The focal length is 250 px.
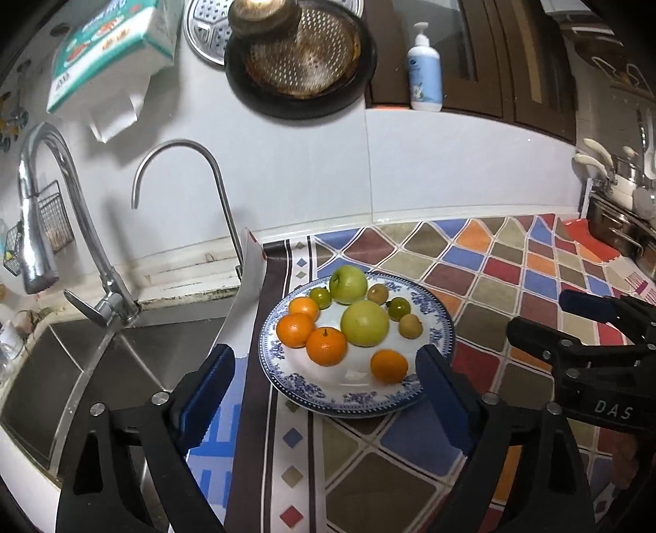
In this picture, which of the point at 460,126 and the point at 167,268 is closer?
the point at 460,126

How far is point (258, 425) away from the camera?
0.655ft

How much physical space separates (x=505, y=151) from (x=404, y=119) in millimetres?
249

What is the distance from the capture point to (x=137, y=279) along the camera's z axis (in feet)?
1.418

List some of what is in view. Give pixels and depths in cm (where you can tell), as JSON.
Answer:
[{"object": "orange", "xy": [326, 346], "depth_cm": 23.2}, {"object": "largest green fruit", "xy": [364, 323], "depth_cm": 24.5}, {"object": "tiled counter", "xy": [492, 279], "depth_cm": 33.3}, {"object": "sink", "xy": [82, 369]}, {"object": "blue-patterned plate", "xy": [439, 315], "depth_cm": 27.2}]

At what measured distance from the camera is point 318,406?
7.78 inches

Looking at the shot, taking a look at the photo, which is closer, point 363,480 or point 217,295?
point 363,480

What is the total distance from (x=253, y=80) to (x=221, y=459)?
456 mm

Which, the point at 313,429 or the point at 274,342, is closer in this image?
the point at 313,429

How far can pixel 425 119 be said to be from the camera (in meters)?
0.346

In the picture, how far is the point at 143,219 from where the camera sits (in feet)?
1.258

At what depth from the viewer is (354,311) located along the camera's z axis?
25.3cm

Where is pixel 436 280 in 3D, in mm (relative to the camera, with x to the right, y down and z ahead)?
(167, 3, 349)

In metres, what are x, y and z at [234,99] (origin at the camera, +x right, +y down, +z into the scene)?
(-0.140, -0.278, 0.301)

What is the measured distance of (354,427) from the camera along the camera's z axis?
0.188 meters

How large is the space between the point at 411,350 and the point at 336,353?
3.14 inches

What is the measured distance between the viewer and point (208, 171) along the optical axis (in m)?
0.360

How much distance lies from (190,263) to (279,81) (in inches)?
13.93
